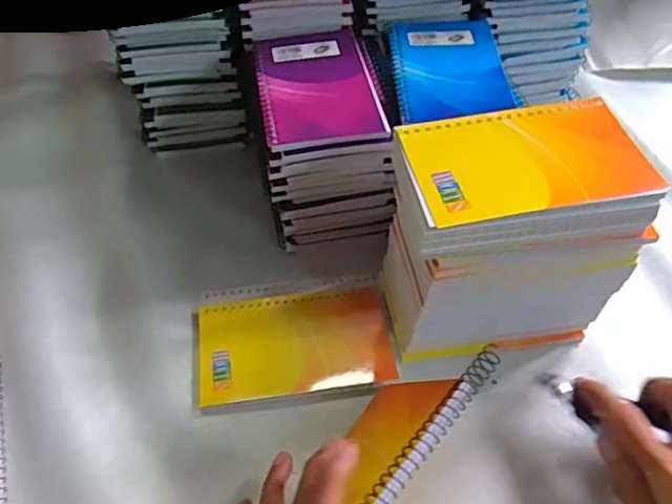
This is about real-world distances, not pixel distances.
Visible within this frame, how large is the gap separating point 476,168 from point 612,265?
0.110 metres

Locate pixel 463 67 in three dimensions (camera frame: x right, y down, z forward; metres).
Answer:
(0.095, -0.137, 0.447)

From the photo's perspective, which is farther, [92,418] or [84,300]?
[84,300]

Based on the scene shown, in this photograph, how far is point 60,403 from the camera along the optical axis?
1.271 feet

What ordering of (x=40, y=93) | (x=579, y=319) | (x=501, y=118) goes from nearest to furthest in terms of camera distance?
1. (x=501, y=118)
2. (x=579, y=319)
3. (x=40, y=93)

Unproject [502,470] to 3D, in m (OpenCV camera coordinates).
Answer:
(0.100, 0.132, 0.361)

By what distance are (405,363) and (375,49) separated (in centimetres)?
25.3

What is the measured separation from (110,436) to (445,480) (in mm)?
206

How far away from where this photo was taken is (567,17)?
0.513m

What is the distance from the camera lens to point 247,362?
1.336 feet

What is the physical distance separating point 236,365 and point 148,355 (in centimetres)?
6.4

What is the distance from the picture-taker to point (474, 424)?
0.379 meters

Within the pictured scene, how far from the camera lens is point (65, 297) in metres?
0.442

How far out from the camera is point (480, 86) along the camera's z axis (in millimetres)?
432

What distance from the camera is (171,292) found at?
45.4cm

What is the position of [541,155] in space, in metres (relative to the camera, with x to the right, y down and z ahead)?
(0.115, -0.054, 0.337)

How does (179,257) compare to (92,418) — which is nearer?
(92,418)

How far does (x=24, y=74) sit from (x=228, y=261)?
34.0cm

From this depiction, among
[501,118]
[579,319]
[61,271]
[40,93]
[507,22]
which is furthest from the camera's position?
[40,93]

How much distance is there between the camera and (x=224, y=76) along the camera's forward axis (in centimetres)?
52.0

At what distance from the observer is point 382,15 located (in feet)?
1.630

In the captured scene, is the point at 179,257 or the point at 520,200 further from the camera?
the point at 179,257

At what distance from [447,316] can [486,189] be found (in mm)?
93
